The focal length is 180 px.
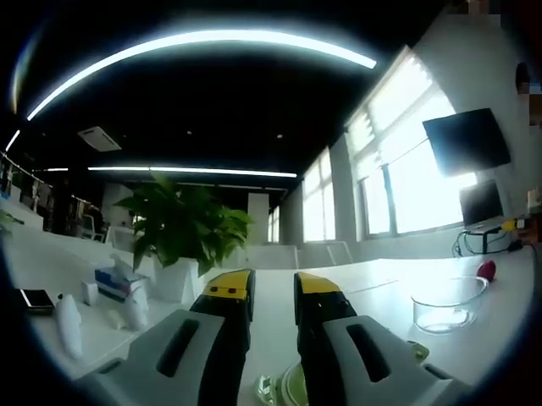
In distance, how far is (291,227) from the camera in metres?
5.388

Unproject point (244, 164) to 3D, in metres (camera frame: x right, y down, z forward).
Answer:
(-0.711, -0.634, 3.910)

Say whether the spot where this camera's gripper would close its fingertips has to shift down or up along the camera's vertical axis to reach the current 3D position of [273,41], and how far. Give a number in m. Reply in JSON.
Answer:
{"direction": "up", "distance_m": 1.500}

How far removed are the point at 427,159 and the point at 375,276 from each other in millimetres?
1276

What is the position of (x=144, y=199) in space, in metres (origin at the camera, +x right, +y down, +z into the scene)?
(-0.284, 0.013, 0.310)

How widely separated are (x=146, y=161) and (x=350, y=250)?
179.33 inches

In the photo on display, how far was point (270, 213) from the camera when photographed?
595.9 centimetres

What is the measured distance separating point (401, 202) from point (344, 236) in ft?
3.753

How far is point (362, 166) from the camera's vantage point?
226.1cm

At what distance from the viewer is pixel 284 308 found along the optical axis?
1.283ft

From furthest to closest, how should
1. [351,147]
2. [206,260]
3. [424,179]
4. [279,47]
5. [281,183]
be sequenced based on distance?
[281,183], [351,147], [279,47], [424,179], [206,260]

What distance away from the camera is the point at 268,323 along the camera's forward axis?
297 mm

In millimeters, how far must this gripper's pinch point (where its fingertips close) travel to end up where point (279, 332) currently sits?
246

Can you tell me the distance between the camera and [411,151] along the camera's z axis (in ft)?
4.555

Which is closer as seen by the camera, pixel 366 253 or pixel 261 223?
pixel 366 253

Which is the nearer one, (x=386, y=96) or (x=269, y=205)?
(x=386, y=96)

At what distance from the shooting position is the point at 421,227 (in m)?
1.244

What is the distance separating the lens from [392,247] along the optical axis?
5.053ft

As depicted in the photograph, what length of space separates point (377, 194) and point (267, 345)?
2200mm

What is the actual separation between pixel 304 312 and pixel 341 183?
2.843 meters

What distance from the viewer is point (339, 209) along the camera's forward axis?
2745 millimetres

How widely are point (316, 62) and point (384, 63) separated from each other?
0.876 meters

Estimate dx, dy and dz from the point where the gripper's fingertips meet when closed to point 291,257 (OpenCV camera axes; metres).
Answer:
(0.114, 0.420, 1.120)

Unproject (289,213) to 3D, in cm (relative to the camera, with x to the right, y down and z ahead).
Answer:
(40.6, 65.0, 565.5)

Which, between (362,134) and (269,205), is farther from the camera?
(269,205)

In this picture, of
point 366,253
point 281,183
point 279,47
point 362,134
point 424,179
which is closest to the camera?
point 424,179

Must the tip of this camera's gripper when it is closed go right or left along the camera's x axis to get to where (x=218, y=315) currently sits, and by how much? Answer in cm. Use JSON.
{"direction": "left", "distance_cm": 2.3}
